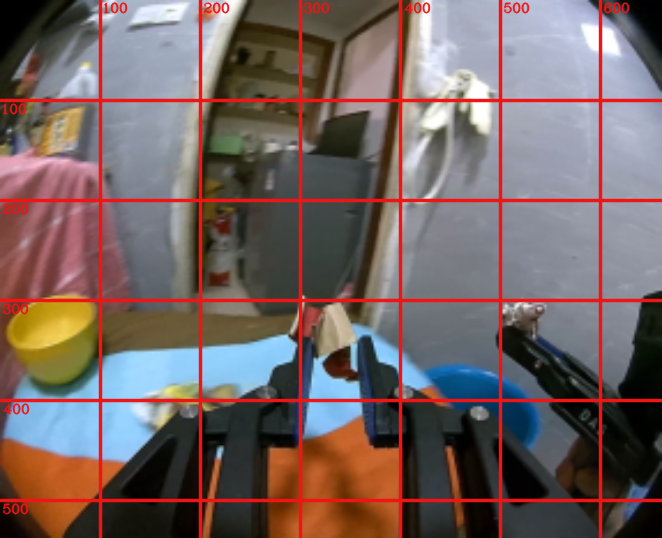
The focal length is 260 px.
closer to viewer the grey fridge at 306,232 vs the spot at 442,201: the spot at 442,201
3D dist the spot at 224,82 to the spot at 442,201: 1.770 m
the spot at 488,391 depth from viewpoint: 0.442 m
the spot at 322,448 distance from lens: 0.188 m
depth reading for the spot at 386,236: 0.946 m
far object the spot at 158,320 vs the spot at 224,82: the spot at 224,82
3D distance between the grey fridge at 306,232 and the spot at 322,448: 1.067 m
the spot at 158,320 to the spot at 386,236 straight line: 0.822 m
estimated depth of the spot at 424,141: 0.688 m
